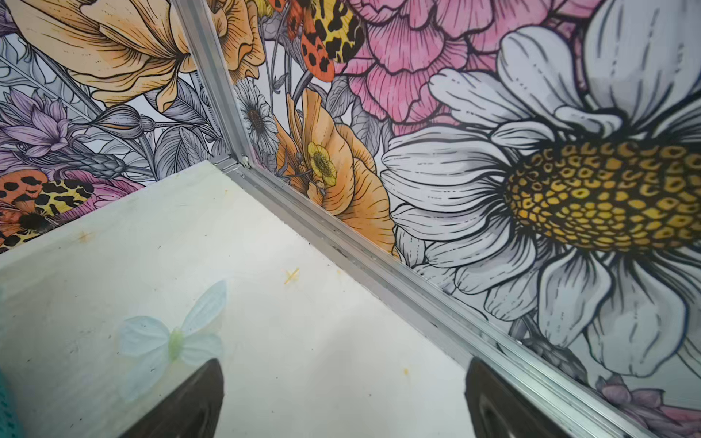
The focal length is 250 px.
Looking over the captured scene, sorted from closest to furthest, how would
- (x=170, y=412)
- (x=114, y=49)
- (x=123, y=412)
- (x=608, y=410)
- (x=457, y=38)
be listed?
(x=170, y=412), (x=457, y=38), (x=123, y=412), (x=608, y=410), (x=114, y=49)

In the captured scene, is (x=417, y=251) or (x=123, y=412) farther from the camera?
(x=417, y=251)

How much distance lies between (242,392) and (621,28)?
324 mm

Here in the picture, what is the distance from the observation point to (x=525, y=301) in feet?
0.786

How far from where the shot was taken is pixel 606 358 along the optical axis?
0.213m

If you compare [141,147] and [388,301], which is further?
[141,147]

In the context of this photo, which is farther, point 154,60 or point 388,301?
point 154,60

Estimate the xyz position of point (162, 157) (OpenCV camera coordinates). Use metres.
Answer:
(-0.322, -0.125, 0.436)

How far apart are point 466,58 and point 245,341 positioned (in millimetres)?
286

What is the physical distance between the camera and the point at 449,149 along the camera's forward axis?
0.215 meters

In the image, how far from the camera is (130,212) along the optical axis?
1.222 feet

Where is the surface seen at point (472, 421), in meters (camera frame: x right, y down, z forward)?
(0.046, 0.062, 0.086)

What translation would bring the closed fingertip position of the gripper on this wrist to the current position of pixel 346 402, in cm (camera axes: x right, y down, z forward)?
(0.3, 8.0, 10.6)

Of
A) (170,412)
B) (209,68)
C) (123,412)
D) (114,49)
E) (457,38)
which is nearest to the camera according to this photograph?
(170,412)

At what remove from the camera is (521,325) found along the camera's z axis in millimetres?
258

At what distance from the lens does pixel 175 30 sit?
1.224 feet

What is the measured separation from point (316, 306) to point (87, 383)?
0.210 metres

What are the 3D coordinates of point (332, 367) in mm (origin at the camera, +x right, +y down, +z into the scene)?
(-10, 113, 218)

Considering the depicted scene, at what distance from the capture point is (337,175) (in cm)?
35.0

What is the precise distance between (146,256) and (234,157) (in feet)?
0.856

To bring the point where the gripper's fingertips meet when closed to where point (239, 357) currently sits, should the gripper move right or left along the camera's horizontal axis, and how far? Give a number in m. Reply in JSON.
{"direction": "left", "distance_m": 0.095}

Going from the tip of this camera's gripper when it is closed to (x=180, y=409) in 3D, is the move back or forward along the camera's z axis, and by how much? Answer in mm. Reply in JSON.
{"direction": "back", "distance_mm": 25}

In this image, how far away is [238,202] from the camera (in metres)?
0.375

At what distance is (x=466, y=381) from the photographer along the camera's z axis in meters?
0.092

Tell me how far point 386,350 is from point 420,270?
0.130m

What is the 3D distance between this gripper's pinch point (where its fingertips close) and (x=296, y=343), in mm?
154

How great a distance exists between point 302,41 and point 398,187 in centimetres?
18.2
